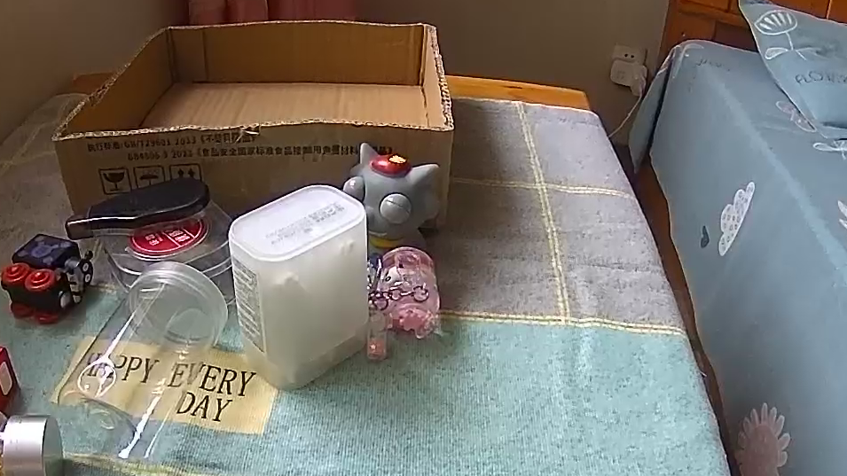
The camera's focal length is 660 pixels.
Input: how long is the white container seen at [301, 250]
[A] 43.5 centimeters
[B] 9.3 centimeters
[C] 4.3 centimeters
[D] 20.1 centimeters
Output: B
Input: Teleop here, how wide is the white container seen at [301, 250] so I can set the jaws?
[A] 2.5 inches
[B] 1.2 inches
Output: A
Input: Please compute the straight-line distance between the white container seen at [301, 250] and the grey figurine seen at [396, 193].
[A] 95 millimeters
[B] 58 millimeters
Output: A
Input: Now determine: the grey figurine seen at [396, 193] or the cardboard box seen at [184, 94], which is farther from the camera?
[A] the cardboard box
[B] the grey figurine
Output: A
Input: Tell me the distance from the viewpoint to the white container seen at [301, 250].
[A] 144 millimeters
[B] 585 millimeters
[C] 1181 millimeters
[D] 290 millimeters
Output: D
